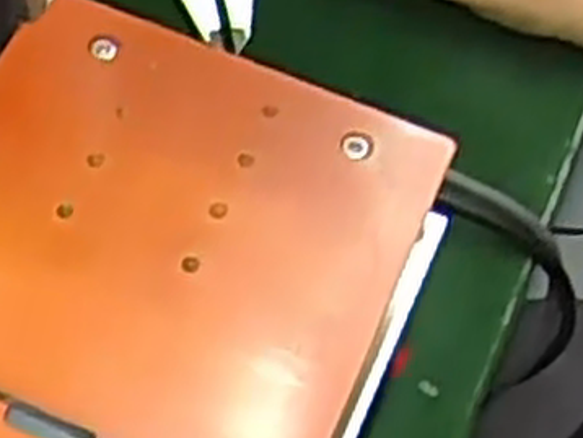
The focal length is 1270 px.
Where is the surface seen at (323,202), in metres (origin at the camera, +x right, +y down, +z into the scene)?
(0.009, -0.005, 0.383)

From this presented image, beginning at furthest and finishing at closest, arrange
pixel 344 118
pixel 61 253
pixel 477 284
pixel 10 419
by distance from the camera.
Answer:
pixel 477 284, pixel 344 118, pixel 61 253, pixel 10 419

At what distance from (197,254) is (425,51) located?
0.726 ft

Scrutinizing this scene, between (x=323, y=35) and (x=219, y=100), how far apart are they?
0.18 meters

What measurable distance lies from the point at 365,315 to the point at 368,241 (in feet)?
0.08

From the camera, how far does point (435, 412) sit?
1.557ft

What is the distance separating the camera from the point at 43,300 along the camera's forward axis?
1.144 feet

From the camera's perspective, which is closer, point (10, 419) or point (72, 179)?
point (10, 419)

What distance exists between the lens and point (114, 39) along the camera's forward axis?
39.9cm

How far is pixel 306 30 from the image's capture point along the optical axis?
0.56m

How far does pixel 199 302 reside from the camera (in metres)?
0.36

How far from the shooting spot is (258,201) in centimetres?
37.8

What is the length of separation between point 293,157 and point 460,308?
0.14 m

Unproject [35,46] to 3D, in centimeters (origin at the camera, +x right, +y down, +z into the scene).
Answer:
(-8.0, -5.4, 39.4)

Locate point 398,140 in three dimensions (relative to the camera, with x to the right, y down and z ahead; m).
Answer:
(0.032, -0.024, 0.395)

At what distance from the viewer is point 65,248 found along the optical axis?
0.36 meters

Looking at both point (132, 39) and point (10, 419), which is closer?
point (10, 419)

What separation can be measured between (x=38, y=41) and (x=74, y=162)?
4.7 centimetres

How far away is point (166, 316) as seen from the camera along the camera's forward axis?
354mm

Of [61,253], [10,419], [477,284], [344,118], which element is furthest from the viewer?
[477,284]

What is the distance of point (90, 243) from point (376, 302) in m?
0.09

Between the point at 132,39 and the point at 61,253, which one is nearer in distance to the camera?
the point at 61,253

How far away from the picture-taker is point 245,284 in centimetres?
36.3
